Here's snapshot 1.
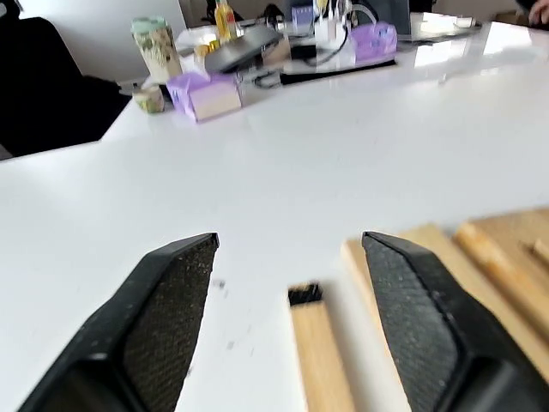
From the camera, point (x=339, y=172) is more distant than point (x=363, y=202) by 42 millimetres.
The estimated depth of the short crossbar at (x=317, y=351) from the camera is 158 millimetres.
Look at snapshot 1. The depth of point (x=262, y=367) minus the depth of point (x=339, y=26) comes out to -583 millimetres.
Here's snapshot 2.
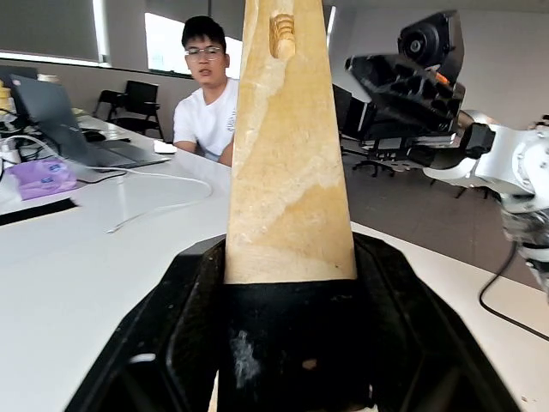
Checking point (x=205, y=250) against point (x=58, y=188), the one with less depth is point (x=205, y=250).
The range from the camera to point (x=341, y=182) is 85 millimetres.
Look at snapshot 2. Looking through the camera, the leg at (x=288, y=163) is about 86 millimetres away.
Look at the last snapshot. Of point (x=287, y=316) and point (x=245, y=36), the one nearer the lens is point (x=287, y=316).
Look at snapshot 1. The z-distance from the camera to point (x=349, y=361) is 158 millimetres.
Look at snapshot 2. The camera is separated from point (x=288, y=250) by 78 millimetres.
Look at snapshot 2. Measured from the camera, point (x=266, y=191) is 84 millimetres away.
